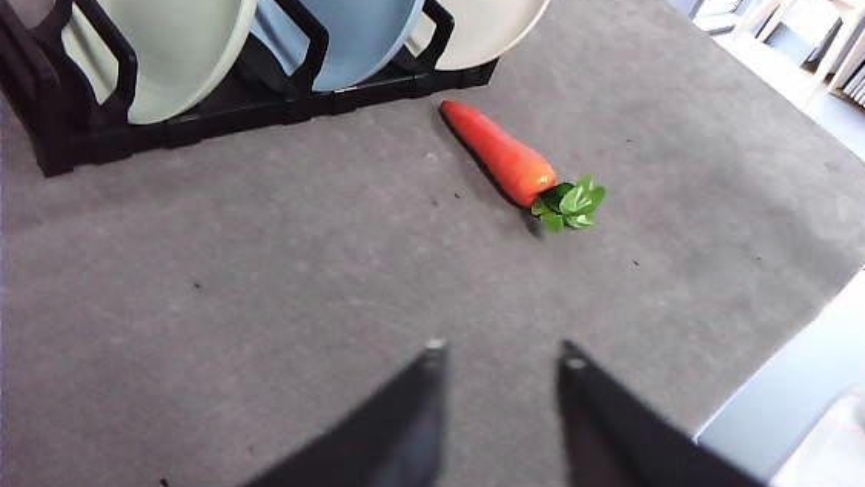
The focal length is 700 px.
1. In a left-to-right mirrored copy of this picture, which half holds the part of the black plate rack located at (72, 129): right or left?
right
2. Scanning the photo from its right edge to its left, does the centre come before or after the black plate rack located at (72, 129)?
before
